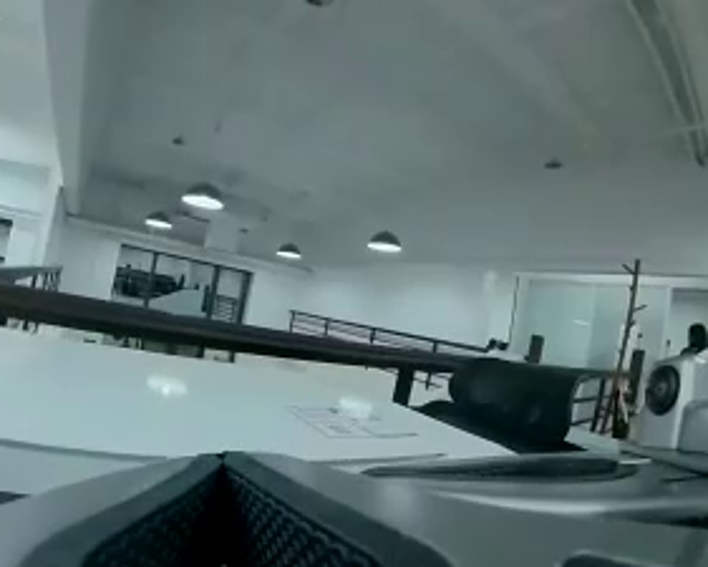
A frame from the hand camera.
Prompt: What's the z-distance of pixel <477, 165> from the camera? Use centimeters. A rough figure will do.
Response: About 536 cm from the camera.

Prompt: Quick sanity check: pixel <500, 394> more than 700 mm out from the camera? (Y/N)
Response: Y

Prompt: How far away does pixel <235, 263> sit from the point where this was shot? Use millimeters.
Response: Approximately 6979 mm.

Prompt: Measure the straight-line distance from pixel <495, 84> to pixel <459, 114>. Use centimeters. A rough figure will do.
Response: ~63 cm

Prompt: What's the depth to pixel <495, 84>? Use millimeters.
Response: Roughly 3684 mm from the viewpoint.

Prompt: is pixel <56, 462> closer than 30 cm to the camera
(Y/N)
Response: Y

